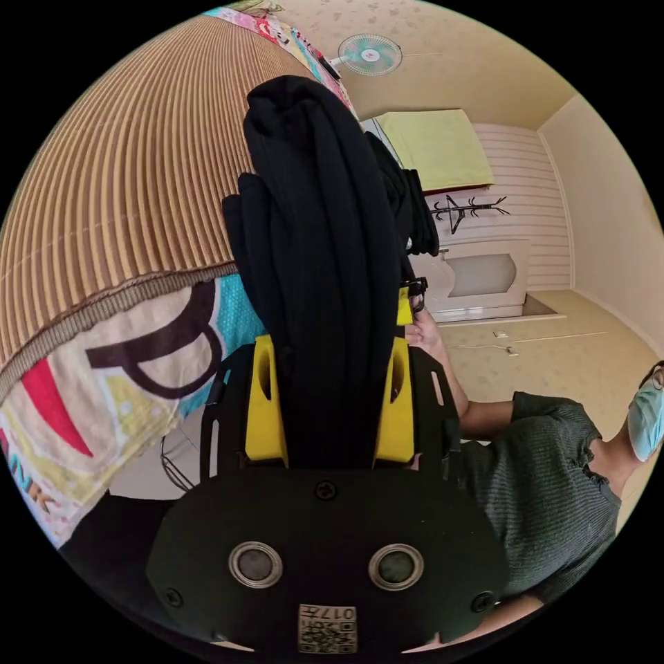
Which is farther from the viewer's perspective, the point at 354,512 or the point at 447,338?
the point at 447,338

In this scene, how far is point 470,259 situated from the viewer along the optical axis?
1.948m

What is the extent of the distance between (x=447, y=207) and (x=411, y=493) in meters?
2.632

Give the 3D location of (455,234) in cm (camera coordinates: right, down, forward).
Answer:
(145.0, -124.7, 187.6)

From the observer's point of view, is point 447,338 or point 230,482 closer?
point 230,482

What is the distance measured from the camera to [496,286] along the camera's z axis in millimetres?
1994

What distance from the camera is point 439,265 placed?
6.904 ft

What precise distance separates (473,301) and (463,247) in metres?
0.726

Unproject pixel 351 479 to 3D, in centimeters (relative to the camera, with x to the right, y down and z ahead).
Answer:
(0.5, 4.1, 4.8)

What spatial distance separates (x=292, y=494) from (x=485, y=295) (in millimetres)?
2965

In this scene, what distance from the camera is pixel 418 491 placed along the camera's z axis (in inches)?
1.74

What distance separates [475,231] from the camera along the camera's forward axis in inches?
70.00

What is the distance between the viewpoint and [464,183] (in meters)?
1.427

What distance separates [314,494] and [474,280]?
9.252 ft

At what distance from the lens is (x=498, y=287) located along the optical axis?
1.992 meters

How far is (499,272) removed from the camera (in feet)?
6.229

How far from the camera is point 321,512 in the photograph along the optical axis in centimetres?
4.1

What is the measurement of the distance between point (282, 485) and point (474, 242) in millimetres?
2768

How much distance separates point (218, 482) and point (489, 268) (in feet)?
9.497

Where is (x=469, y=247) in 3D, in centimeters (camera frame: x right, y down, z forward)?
(165.5, -110.3, 189.2)
